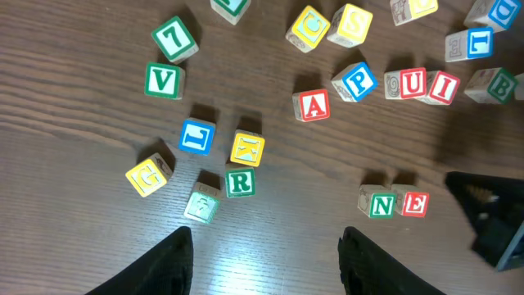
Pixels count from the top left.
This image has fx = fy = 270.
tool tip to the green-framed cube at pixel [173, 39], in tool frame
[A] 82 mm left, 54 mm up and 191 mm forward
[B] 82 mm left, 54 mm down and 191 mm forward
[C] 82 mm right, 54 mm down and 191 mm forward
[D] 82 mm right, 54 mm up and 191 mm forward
A
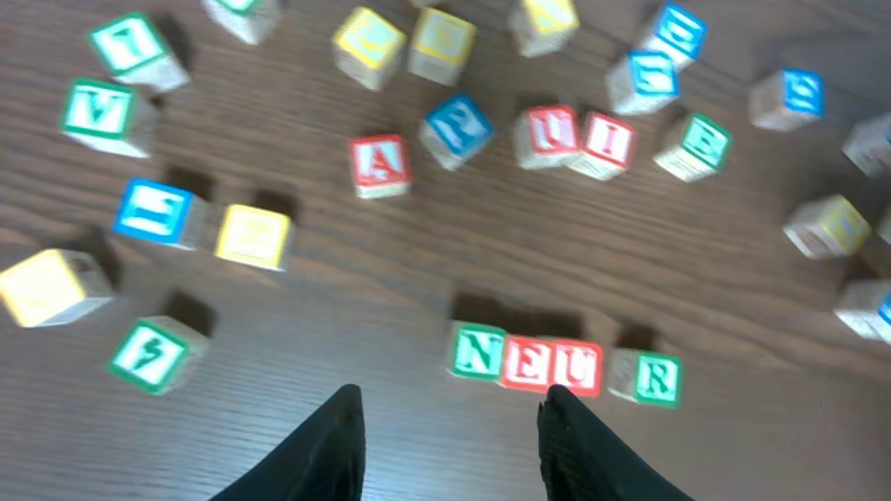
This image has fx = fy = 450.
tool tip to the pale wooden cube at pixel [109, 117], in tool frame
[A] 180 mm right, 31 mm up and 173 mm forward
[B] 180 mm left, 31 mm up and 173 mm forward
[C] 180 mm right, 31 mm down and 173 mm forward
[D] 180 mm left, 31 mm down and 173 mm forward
B
